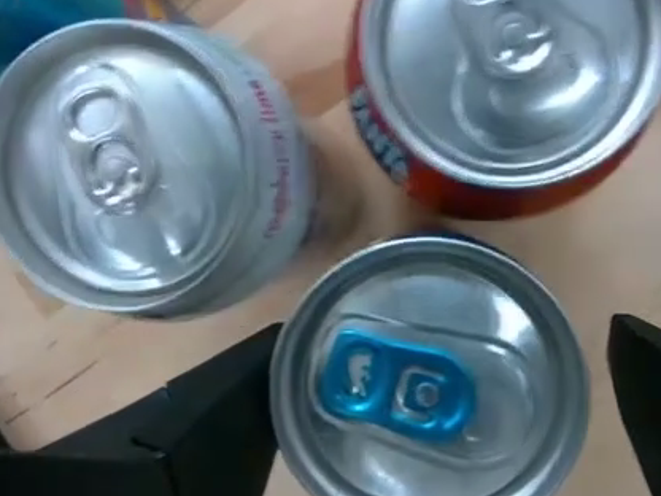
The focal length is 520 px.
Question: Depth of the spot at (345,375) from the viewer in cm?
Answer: approx. 7.8 cm

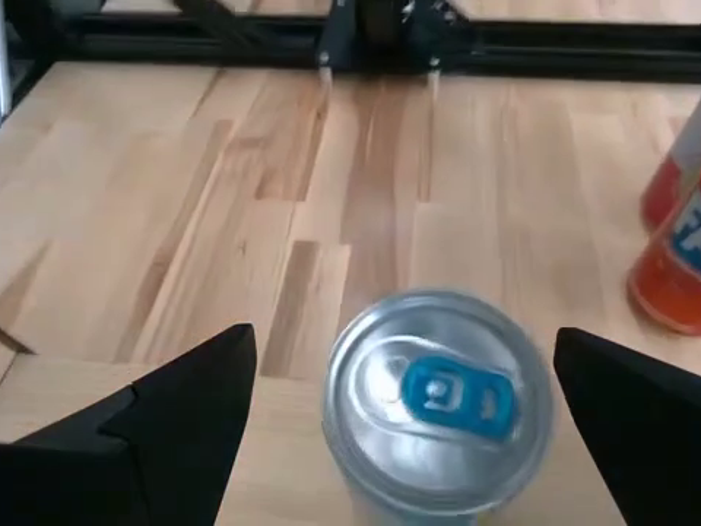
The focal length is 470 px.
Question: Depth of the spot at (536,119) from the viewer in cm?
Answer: approx. 42.8 cm

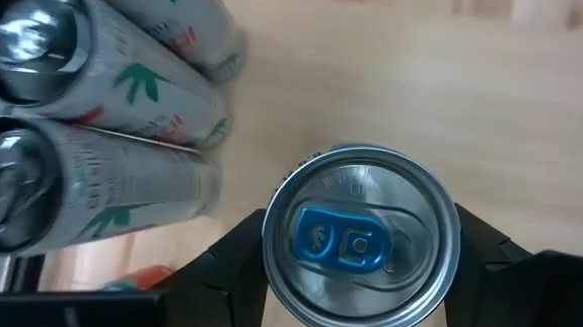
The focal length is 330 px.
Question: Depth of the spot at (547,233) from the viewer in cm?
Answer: approx. 22.5 cm

